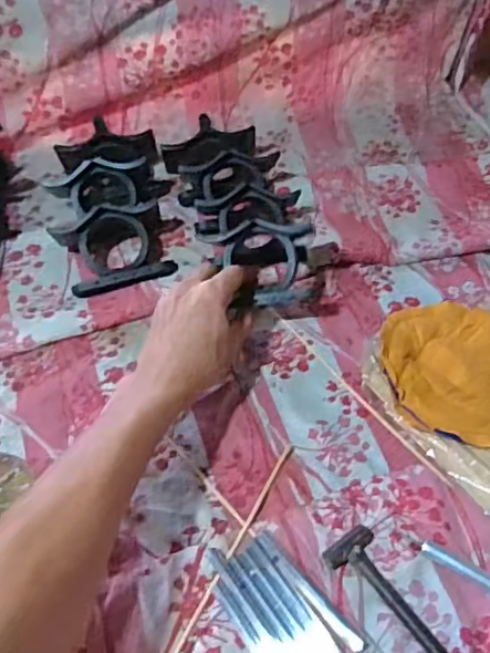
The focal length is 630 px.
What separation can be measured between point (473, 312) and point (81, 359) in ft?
1.27

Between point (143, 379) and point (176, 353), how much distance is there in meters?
0.03

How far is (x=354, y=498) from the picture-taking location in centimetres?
48.9

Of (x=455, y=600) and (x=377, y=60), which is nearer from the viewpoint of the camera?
(x=455, y=600)

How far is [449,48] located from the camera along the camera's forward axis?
2.686ft

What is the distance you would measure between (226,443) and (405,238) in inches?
12.20

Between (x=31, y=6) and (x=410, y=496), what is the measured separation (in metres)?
0.65

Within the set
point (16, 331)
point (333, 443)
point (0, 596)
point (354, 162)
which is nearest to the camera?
point (0, 596)

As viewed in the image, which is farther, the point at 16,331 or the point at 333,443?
the point at 16,331

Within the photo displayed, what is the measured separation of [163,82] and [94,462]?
1.789 ft

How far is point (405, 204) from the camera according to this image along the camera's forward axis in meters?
0.73

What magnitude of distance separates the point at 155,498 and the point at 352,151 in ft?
1.68

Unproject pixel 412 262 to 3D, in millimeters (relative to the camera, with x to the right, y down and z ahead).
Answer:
(185, -69, 665)

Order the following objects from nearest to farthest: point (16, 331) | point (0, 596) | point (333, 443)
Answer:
point (0, 596) → point (333, 443) → point (16, 331)

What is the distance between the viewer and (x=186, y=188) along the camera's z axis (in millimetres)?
766

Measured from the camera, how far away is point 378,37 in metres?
0.81

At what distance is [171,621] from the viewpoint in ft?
1.47

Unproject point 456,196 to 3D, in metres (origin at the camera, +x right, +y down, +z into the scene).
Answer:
(0.259, -0.157, 0.730)

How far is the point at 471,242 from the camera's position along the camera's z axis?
66.6 cm

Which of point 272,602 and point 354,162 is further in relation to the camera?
point 354,162

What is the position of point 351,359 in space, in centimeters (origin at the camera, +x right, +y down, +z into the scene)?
(10.5, 3.2, 59.1)

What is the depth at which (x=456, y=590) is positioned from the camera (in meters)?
0.43

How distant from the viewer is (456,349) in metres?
0.56
